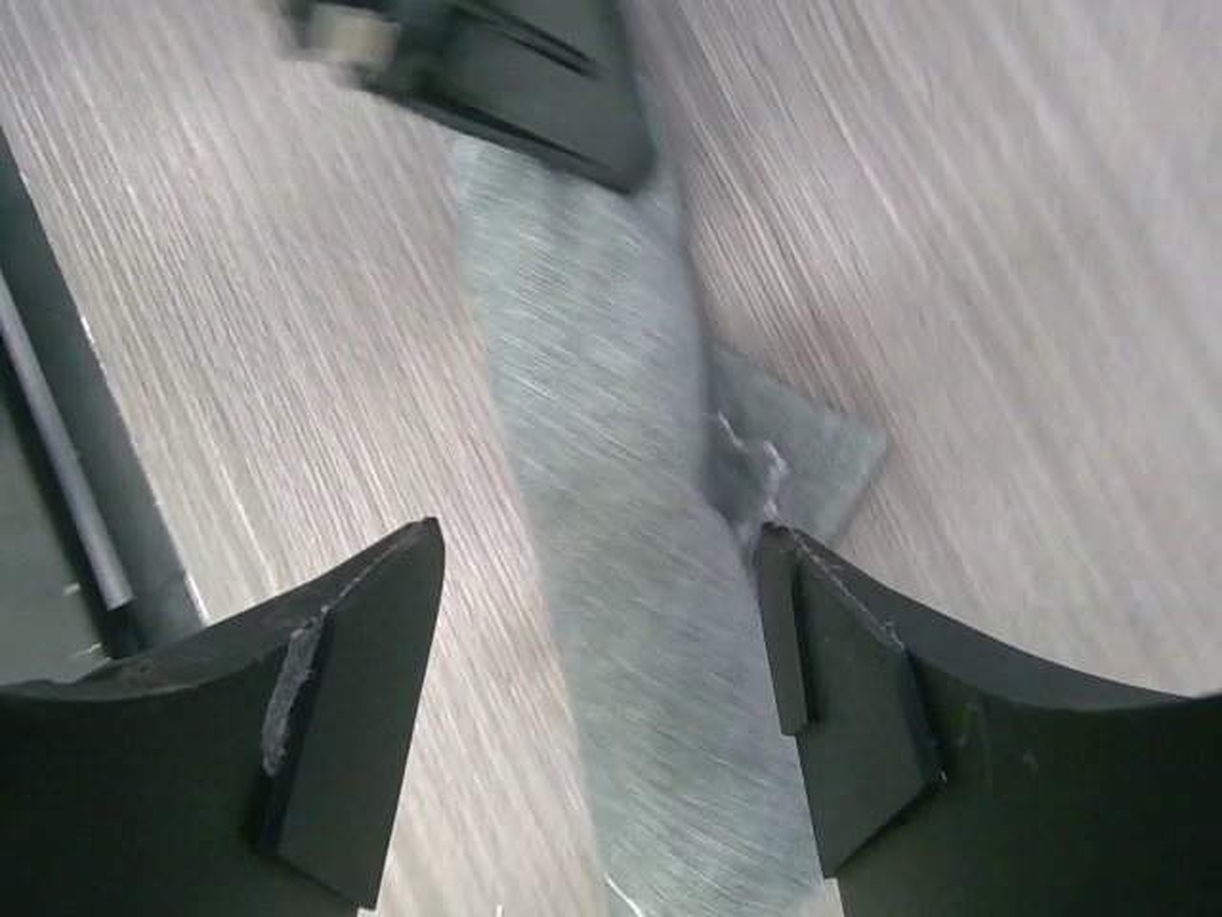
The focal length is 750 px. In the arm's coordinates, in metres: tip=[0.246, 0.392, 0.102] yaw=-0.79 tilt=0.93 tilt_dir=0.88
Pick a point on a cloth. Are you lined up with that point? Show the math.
Cloth: pixel (655, 449)
Going straight down, the gripper lands at: (633, 531)
Gap right in the picture ≈ 0.006 m
Gap up in the picture ≈ 0.025 m
Picture right, in the arm's axes = (cos(yaw), sin(yaw)) = (cos(-0.79), sin(-0.79)) = (0.704, -0.710)
Picture up, in the arm's axes = (-sin(yaw), cos(yaw)) = (0.710, 0.704)
Move = gap right × picture right + gap up × picture up = 0.006 × (0.704, -0.710) + 0.025 × (0.710, 0.704) = (0.022, 0.013) m
Goal = tip + move = (0.246, 0.392) + (0.022, 0.013) = (0.268, 0.405) m
Distance to move = √(0.022² + 0.013²) = 0.026 m
Lined up (within 0.02 m)? 0.026 ≥ 0.02, so no
